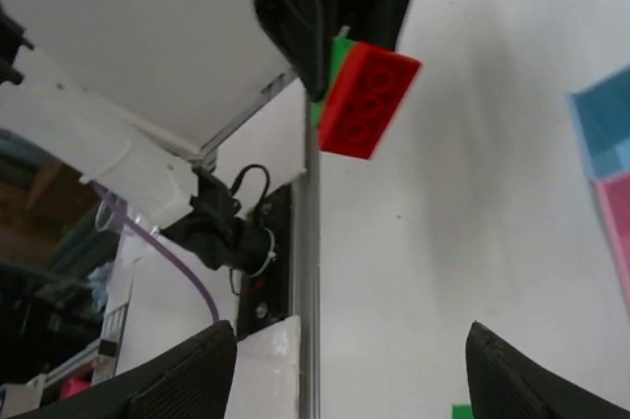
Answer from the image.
Q1. Check whether the width of the red lego at [376, 77] is under 20 mm.
A1. nope

Q2. How far away does the red lego at [376, 77] sit from the point where this was shot?
A2. The red lego at [376, 77] appears at a camera distance of 257 mm.

Q3. depth from camera for the green lego at [340, 49]
A3. The z-distance from the camera to the green lego at [340, 49] is 270 mm.

